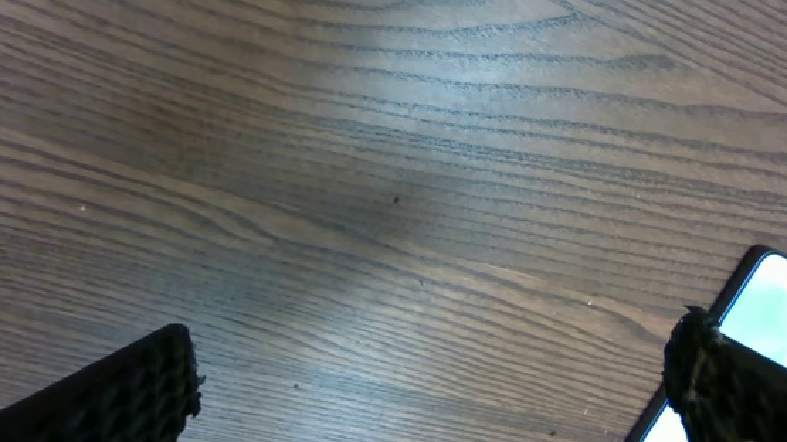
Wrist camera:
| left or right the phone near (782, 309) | right |
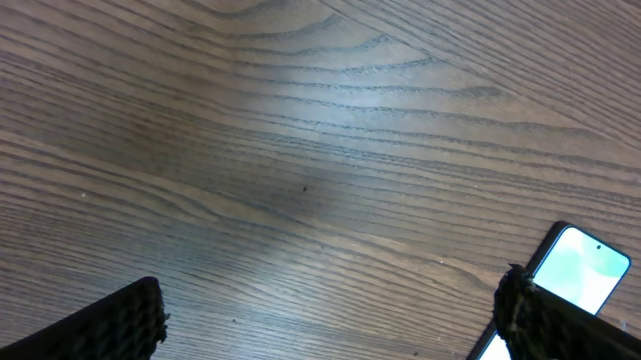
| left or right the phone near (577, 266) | right |
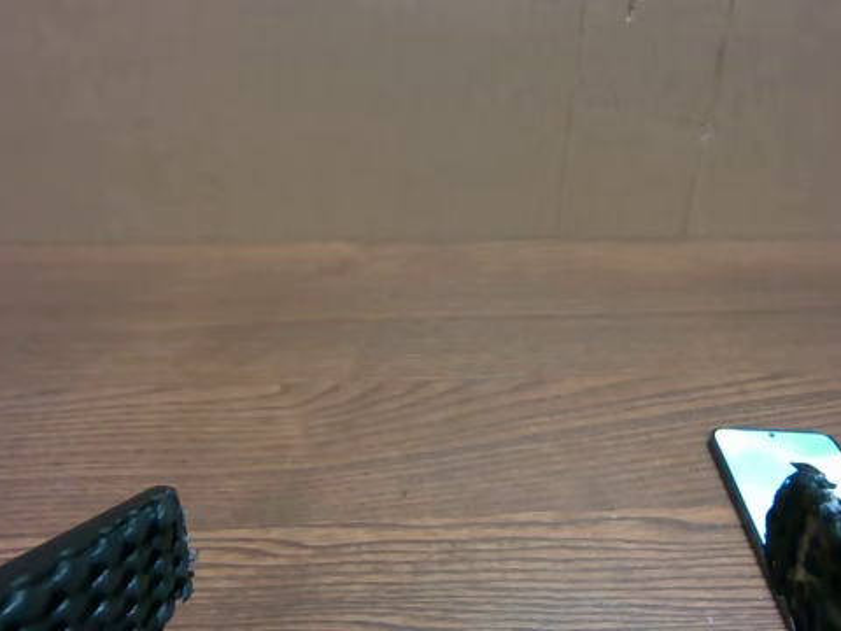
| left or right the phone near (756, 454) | right |
